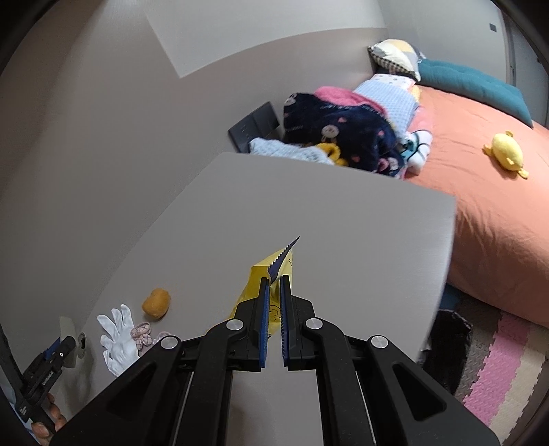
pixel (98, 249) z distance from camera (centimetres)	32
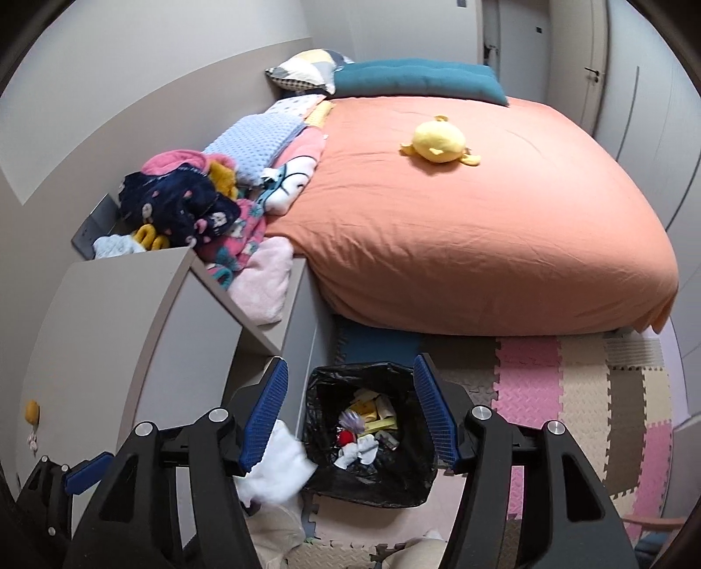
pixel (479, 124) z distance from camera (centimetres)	97
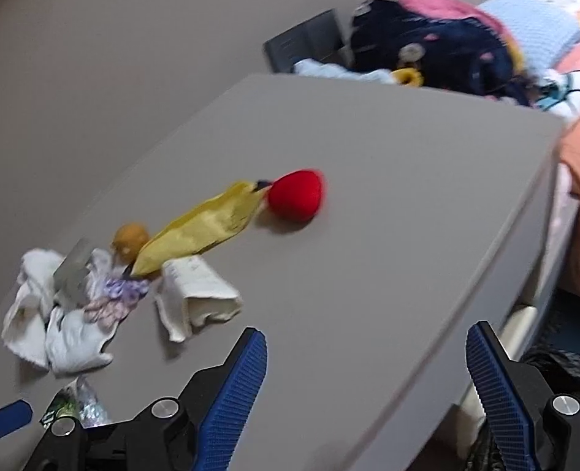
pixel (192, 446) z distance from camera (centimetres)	7
